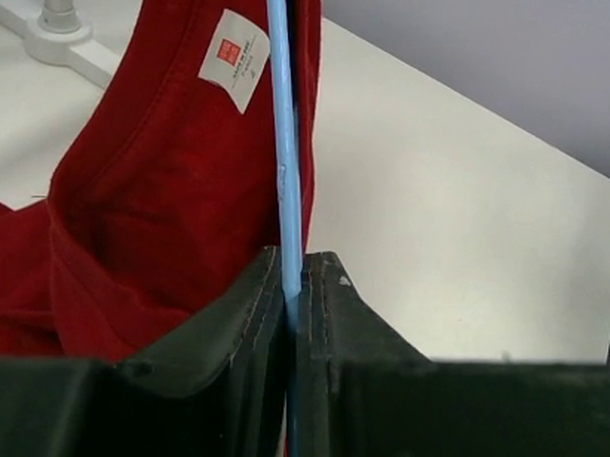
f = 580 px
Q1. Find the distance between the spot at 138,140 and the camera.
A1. 7.9 in

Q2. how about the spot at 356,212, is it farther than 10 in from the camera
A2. yes

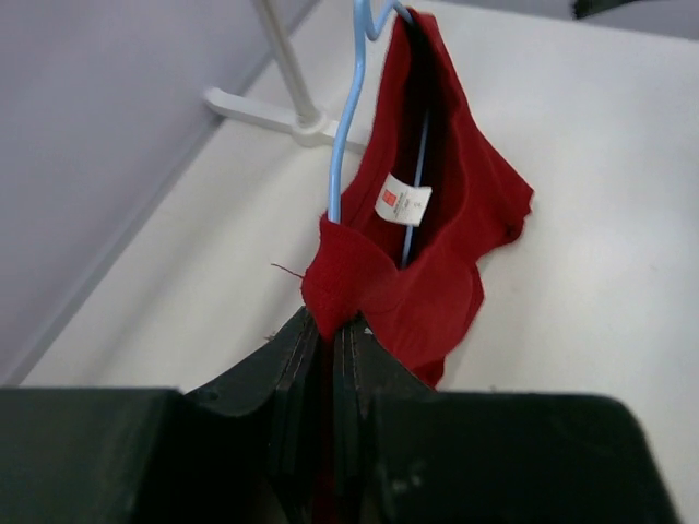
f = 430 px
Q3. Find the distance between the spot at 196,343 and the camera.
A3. 19.9 in

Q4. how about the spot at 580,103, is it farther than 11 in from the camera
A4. yes

